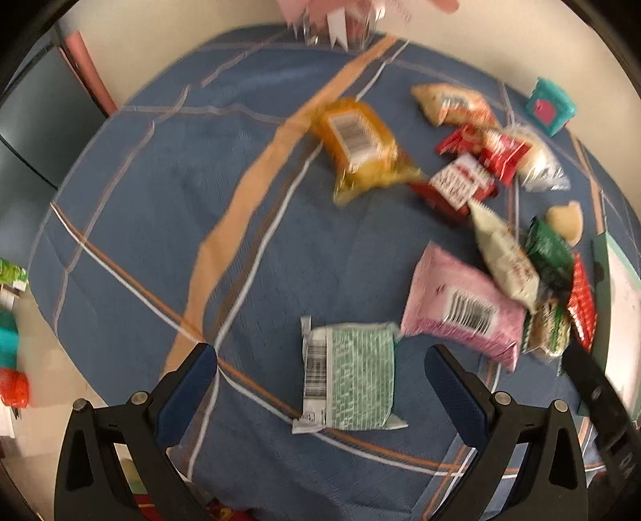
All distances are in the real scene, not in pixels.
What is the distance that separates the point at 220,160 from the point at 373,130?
13.4cm

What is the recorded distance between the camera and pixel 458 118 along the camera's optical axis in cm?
19.2

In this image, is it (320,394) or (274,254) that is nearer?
(320,394)

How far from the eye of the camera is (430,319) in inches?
4.93

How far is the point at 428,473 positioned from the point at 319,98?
14.10 inches

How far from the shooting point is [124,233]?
0.173 m

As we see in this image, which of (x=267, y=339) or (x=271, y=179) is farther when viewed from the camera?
(x=271, y=179)

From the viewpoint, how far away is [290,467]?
0.411 ft

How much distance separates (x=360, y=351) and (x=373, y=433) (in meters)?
0.062

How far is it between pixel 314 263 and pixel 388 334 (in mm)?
68

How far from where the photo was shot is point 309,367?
0.128m

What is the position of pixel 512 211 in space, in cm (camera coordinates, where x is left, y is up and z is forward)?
(-19.1, 6.4, 18.2)

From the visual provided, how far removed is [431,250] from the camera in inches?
5.89

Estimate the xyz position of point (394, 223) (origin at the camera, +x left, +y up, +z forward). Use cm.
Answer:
(-5.6, 3.9, 17.5)

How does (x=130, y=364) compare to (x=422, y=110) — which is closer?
(x=130, y=364)

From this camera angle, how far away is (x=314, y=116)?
0.572 feet

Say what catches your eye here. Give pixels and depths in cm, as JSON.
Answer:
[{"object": "orange translucent packet", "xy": [360, 143], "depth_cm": 14.4}, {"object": "barcode strip", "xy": [316, 371], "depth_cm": 12.7}, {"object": "blue plaid tablecloth", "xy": [152, 208], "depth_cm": 17.9}]

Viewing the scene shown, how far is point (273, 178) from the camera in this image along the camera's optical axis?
0.606ft
